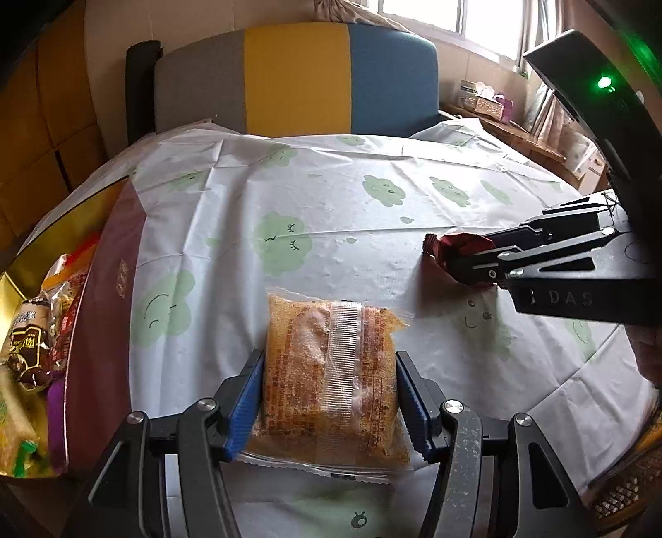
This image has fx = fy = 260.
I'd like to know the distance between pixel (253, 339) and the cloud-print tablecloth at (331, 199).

Straight-line distance, pixel (253, 339) to the cloud-print tablecloth at (331, 199): 15.4 centimetres.

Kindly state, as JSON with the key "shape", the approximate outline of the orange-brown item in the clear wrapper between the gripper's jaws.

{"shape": "rectangular"}

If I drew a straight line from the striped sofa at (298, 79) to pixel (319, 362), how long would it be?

The distance separating the striped sofa at (298, 79) and pixel (319, 362) is roughly 94.5 centimetres.

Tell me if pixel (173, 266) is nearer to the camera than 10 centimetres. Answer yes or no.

No

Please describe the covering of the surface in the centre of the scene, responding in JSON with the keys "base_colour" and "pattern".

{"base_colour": "white", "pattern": "green clouds with smiling faces"}

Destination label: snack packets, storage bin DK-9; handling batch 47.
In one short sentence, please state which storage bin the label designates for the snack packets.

The label designates storage bin DK-9.

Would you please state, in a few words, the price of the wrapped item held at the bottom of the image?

The price cannot be determined.

